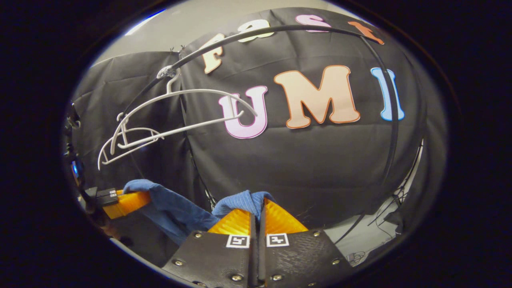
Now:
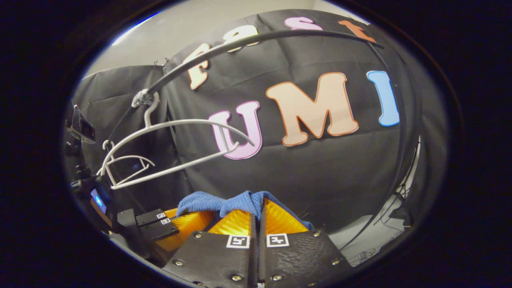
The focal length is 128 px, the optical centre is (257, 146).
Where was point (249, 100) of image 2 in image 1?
[258, 85]
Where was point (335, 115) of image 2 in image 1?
[337, 104]
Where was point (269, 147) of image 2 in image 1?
[273, 129]
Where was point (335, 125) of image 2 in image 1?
[337, 112]
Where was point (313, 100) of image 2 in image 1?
[317, 88]
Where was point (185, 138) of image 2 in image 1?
[194, 117]
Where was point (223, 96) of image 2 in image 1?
[234, 80]
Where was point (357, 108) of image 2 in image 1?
[359, 100]
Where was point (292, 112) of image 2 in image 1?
[297, 97]
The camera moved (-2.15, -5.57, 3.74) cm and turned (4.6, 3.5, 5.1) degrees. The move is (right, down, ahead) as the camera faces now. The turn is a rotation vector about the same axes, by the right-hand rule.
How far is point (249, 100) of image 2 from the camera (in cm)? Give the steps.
In image 1: (258, 85)
Lens distortion: too large to triangulate
Depth ≈ 56.0 cm
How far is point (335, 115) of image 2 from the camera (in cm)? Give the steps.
In image 1: (337, 104)
Lens distortion: too large to triangulate
Depth ≈ 43.4 cm
